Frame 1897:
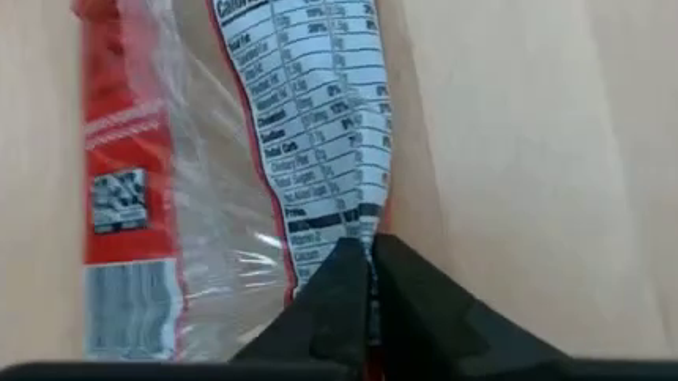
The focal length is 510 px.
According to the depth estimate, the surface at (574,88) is 134 millimeters from the camera.
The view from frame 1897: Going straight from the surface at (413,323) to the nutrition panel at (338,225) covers 43 millimeters.
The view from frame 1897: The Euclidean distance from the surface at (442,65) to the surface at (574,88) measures 34 millimeters.
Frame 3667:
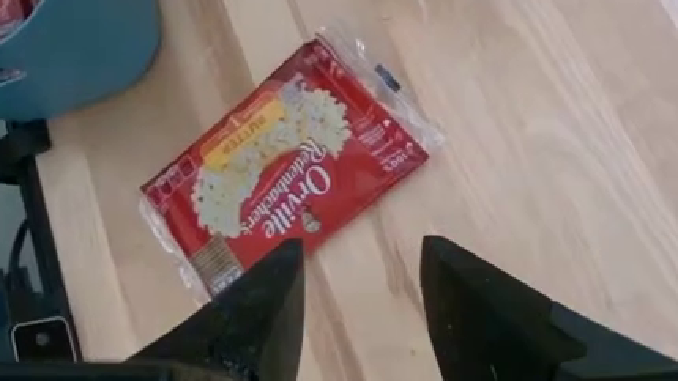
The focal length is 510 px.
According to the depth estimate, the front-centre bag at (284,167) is 310 millimeters from the camera.
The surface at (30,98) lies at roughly 324 millimeters from the camera.
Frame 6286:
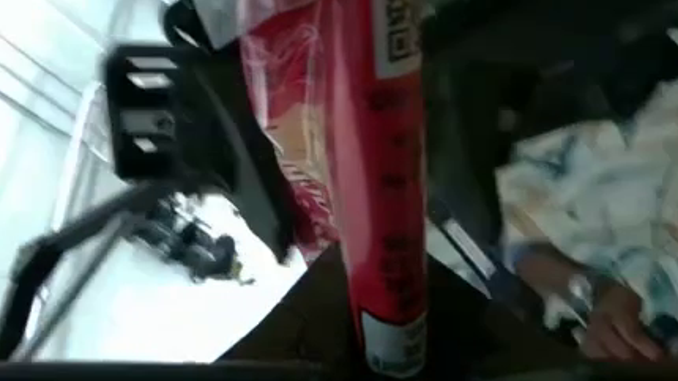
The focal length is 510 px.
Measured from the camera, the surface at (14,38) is 2547 millimeters away.
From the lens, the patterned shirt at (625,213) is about 2108 millimeters away.
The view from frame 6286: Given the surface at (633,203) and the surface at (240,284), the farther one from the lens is the surface at (240,284).
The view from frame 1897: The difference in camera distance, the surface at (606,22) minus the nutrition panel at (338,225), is 24 millimeters.
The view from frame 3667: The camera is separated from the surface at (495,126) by 297 millimeters.
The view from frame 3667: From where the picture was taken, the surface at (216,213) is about 318 millimeters away.
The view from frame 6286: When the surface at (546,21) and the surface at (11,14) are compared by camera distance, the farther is the surface at (11,14).
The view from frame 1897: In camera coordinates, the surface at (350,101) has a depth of 110 millimeters.
